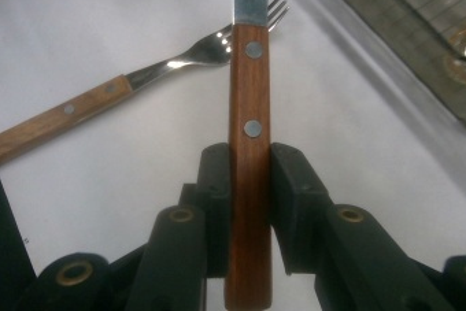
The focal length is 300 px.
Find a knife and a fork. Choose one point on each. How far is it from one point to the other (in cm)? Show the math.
Knife: at (248, 280), depth ≈ 8.3 cm
Fork: at (43, 128), depth ≈ 17.3 cm
Gap across the image ≈ 12.2 cm
Depth gap = 17.3 − 8.3 = 9.0 cm
Straight-line distance = √(gap across the image² + depth gap²) = √(12.2² + 9.0²) = 15.2 cm
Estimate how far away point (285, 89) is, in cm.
17.8
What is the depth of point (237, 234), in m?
0.085
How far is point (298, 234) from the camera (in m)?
0.070
